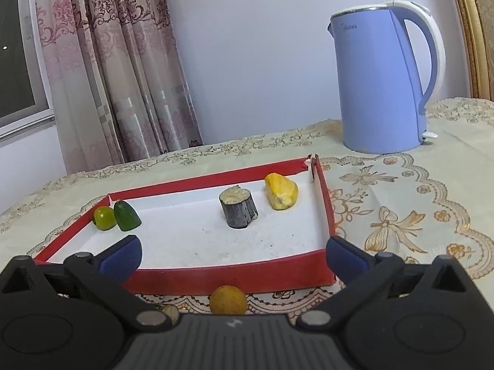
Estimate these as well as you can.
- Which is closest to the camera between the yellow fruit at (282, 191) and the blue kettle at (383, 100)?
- The yellow fruit.
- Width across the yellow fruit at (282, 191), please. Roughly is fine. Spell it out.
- Four centimetres.
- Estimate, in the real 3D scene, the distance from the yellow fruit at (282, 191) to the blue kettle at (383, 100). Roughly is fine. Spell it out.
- Twenty-three centimetres.
